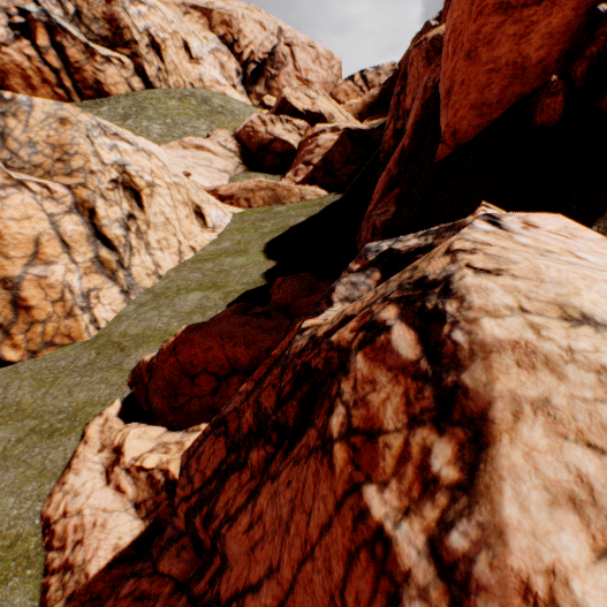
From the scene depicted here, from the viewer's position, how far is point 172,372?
355 inches

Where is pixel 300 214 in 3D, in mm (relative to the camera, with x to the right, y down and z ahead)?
(-124, -4771, 20151)

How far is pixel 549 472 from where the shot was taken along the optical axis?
4.53 ft

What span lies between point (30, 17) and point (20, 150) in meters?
43.3

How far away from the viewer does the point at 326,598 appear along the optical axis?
5.68ft

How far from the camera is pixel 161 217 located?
1605 centimetres

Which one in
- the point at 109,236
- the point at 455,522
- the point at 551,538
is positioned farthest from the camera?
the point at 109,236

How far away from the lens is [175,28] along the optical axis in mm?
55073

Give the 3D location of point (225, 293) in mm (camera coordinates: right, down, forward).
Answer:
(-2766, -348, 13423)

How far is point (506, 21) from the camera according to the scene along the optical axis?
733cm

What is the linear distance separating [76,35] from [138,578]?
189 ft

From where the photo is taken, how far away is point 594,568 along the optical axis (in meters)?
1.19

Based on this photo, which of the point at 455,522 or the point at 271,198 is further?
the point at 271,198

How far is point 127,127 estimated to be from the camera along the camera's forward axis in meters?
36.8

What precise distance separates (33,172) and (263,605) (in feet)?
51.0

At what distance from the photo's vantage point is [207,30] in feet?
212

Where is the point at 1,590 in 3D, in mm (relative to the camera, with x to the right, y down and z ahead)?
(-4690, 4488, 5910)

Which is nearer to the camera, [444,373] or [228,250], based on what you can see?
[444,373]

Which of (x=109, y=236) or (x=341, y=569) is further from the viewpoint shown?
(x=109, y=236)

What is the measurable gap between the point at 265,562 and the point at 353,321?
1.70m

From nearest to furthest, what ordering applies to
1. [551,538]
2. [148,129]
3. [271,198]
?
[551,538], [271,198], [148,129]

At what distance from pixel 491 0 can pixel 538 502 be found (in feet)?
31.5

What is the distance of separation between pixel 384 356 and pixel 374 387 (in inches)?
7.9
